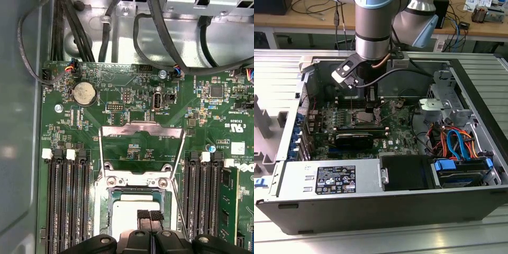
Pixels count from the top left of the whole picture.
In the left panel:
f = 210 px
Q1. How long would a straight line from pixel x=115, y=130 to the cpu cover located at x=142, y=128 be?
A1. 19 millimeters

Q2. Of the two, pixel x=90, y=174 and the cpu cover located at x=142, y=128, which one is farther back?
A2. Pixel x=90, y=174 is further.

Q3. I want to know how far pixel x=25, y=96 is from the camera.
A3. Its depth is about 171 millimeters.

Q4. Figure out whether pixel x=115, y=130 or pixel x=140, y=70 is nearer the camera.
A4. Pixel x=115, y=130, by the look of it.

